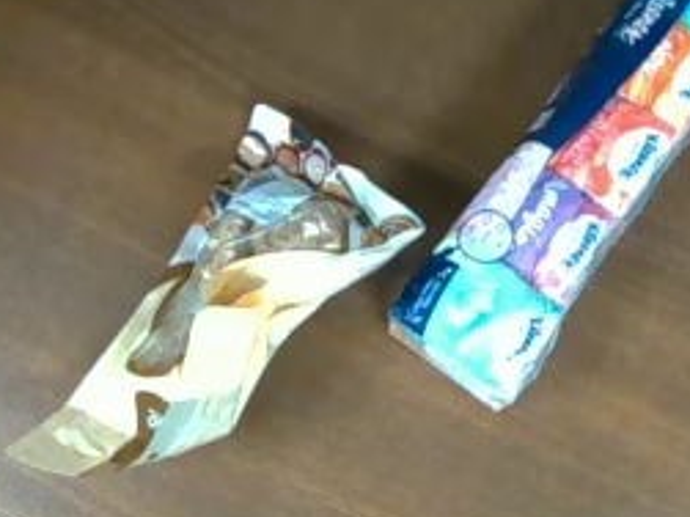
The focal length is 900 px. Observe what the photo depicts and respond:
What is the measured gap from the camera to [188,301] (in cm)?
44.3

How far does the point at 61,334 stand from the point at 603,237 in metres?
0.284

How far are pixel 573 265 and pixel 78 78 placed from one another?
29.5 cm

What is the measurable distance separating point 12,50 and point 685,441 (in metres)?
0.430

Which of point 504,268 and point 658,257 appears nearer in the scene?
point 504,268

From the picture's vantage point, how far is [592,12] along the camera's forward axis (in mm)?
518

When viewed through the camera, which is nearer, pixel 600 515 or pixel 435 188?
pixel 600 515

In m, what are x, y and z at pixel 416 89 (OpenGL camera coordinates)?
(0.042, 0.096, -0.509)

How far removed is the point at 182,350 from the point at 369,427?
0.354 ft

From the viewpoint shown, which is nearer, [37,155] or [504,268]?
[504,268]

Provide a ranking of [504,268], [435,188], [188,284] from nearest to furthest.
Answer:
[504,268] → [188,284] → [435,188]

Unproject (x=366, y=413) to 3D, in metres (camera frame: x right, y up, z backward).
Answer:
(0.012, -0.081, -0.465)

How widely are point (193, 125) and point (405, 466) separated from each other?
0.220 m

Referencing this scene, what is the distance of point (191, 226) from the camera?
1.600 ft

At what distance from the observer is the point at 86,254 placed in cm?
49.1

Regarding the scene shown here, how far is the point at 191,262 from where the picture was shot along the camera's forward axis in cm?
46.9

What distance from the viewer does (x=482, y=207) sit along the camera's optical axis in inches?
16.93

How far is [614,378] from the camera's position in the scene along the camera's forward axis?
0.466 meters

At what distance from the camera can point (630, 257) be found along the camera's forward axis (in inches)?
18.95

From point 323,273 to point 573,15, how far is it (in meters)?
0.224

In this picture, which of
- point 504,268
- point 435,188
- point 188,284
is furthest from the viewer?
point 435,188

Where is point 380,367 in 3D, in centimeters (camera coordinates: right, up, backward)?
(2.0, -5.7, -47.1)

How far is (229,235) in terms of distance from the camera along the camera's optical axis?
445 millimetres
